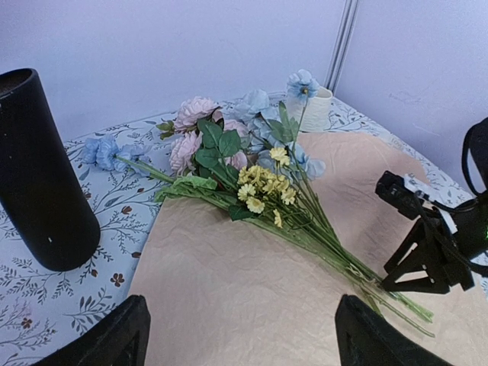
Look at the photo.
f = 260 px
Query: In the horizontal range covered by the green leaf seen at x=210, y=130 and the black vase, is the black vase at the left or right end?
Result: left
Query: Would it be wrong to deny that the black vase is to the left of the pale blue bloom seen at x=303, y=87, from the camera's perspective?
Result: yes
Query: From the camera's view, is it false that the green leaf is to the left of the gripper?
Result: no
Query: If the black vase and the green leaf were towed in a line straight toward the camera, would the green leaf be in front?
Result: no
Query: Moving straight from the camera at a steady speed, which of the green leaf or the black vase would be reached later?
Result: the green leaf
